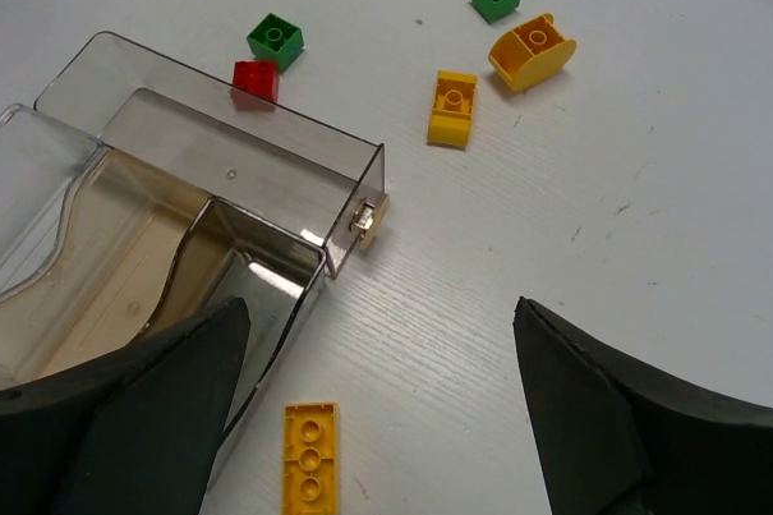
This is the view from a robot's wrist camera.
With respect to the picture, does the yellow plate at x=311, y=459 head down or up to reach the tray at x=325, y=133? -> Up.
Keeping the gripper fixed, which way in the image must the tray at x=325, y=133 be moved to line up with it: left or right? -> Right.
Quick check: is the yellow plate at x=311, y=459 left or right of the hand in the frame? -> Left.
